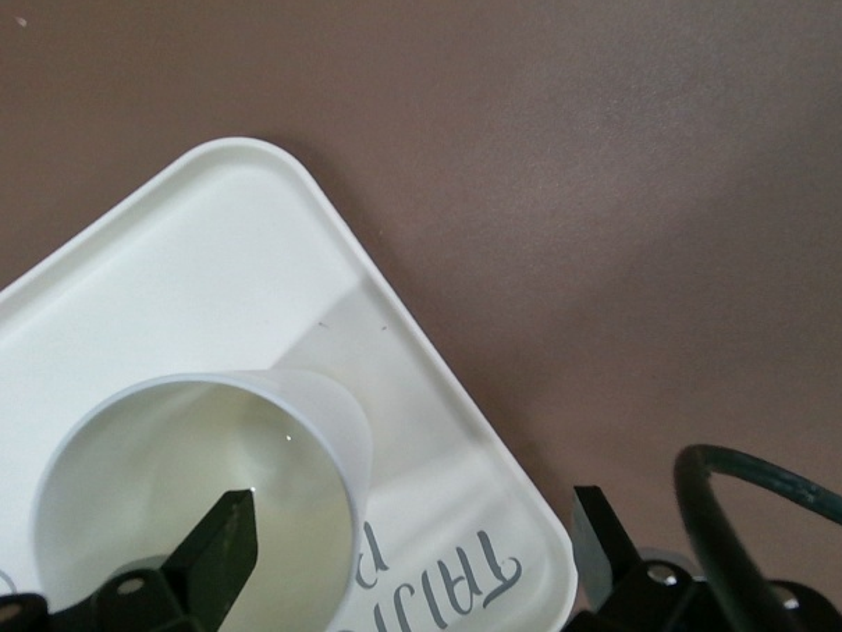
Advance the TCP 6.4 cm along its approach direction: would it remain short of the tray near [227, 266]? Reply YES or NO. NO.
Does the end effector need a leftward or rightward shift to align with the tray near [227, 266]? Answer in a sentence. Relative to the gripper, the tray near [227, 266] is on the left.
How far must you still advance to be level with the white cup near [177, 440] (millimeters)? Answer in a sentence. Counting only the direction the gripper points, the white cup near [177, 440] is ahead of the jaw tips by 18 mm.
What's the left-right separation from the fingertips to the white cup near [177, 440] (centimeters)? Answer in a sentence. The left/right gap between the gripper fingers and the white cup near [177, 440] measures 8.0 cm to the left.
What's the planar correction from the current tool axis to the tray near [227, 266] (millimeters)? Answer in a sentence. The gripper should go 73 mm to the left and 67 mm up.
